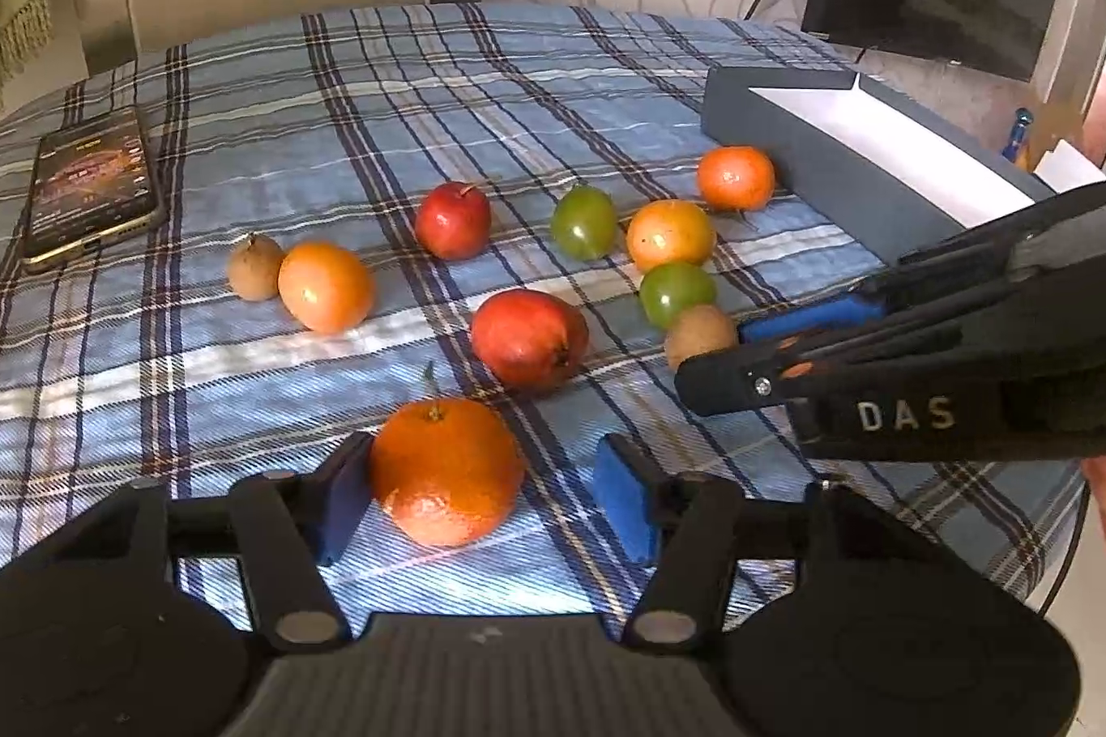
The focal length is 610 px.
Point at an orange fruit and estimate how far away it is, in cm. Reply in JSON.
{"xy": [446, 468], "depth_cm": 13.4}
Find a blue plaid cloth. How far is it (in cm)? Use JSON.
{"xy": [19, 395], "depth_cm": 17.3}
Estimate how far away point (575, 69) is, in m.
0.420
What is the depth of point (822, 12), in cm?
65.1
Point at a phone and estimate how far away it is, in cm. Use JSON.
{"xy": [95, 193], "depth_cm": 26.3}
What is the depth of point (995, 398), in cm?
7.0
